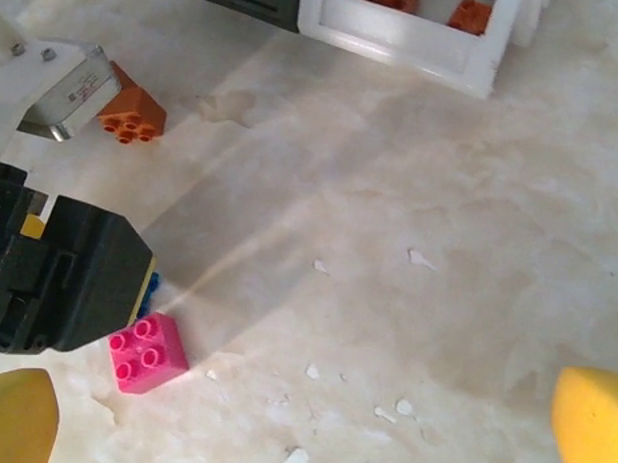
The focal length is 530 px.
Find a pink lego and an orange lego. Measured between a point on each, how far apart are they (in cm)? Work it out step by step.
Pink lego: at (150, 352), depth ≈ 26.9 cm
Orange lego: at (132, 115), depth ≈ 33.0 cm
Gap across the image ≈ 13.5 cm
Depth gap = 33.0 − 26.9 = 6.1 cm
Straight-line distance = √(gap across the image² + depth gap²) = √(13.5² + 6.1²) = 14.8 cm
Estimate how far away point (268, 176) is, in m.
0.316
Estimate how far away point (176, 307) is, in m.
0.299
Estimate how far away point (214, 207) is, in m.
0.319
